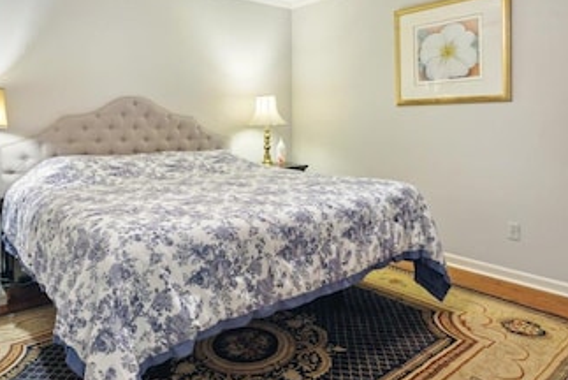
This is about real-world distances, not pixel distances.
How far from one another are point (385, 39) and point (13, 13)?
3127 millimetres

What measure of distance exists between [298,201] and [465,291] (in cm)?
162

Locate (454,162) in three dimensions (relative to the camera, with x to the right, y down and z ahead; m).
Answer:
(1.39, -0.25, 3.80)

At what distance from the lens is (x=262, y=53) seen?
4.76 meters

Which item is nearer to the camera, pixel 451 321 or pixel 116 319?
pixel 116 319

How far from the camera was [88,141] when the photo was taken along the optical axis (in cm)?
360

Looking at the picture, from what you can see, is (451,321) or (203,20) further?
(203,20)

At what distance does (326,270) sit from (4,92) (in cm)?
262

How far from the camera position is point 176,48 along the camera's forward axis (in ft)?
13.4

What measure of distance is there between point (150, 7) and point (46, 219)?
2375 mm

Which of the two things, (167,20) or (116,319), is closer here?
(116,319)

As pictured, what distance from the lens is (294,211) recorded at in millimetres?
2250

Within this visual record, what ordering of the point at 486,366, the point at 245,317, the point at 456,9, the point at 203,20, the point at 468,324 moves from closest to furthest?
the point at 245,317 < the point at 486,366 < the point at 468,324 < the point at 456,9 < the point at 203,20

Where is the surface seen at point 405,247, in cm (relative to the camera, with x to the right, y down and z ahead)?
(71, 31, 277)

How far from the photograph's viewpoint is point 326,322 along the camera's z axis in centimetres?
279

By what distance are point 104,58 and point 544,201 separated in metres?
3.57

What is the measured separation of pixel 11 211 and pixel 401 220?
2489 mm

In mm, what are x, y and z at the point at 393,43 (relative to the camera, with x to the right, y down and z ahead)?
(990, -1362, 4045)

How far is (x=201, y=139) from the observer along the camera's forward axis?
4.28 meters

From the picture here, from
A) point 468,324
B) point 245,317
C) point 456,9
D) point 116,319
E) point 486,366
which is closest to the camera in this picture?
point 116,319

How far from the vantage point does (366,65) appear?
4.31 m

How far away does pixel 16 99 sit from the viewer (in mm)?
3249

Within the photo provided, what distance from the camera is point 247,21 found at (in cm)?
457
